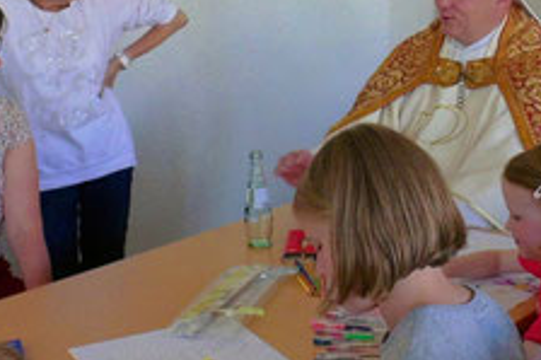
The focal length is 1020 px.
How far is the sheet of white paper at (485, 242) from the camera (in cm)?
222.7
